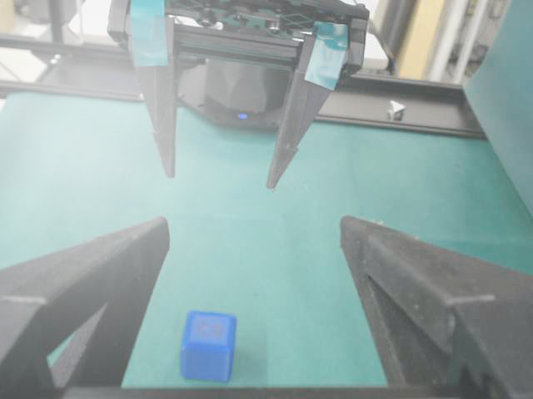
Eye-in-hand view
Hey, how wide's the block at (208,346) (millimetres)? 36 mm
